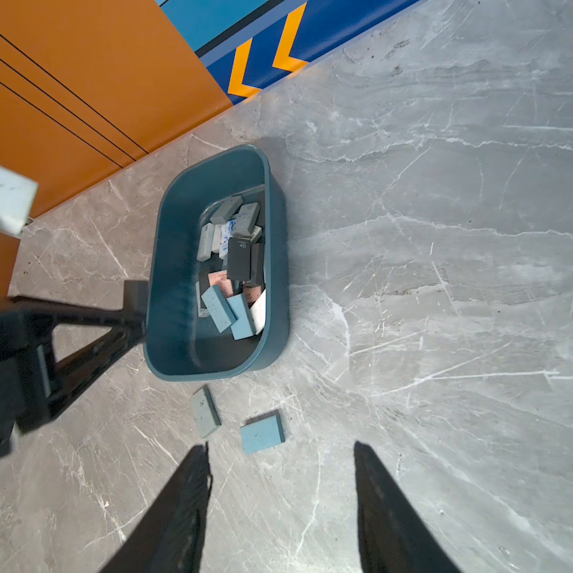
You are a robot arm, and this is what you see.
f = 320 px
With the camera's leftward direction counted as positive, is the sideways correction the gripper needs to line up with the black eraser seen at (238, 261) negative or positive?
Positive.

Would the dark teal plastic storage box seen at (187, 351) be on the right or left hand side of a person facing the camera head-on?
Right.

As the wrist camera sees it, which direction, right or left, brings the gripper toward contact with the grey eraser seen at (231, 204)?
Left.

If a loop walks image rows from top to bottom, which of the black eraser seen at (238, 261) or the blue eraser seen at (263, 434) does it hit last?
The blue eraser.

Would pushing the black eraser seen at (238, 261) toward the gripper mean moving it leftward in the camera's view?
No.

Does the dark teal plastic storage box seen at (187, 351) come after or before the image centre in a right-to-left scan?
After.

